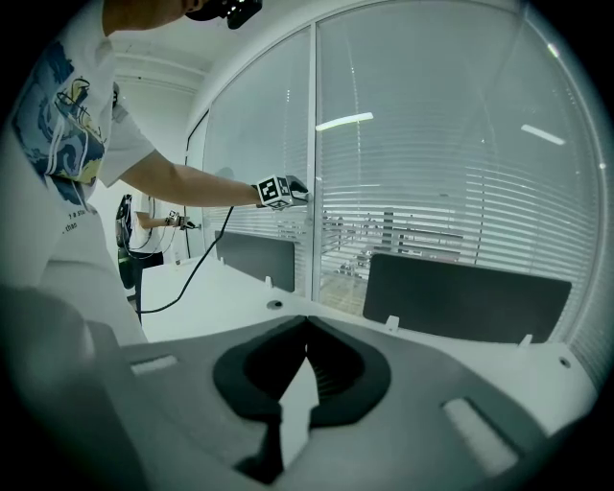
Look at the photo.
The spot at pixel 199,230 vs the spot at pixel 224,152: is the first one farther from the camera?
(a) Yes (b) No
a
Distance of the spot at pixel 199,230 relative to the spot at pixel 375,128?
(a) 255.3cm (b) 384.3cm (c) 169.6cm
c
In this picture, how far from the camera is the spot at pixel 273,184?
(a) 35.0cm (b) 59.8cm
a
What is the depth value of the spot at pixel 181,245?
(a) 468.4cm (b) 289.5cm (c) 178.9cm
c
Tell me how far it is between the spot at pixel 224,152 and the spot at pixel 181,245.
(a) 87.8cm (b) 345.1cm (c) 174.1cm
c
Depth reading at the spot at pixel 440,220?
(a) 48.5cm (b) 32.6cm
b
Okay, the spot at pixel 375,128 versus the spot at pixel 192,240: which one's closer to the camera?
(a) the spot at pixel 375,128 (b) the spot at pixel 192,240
a
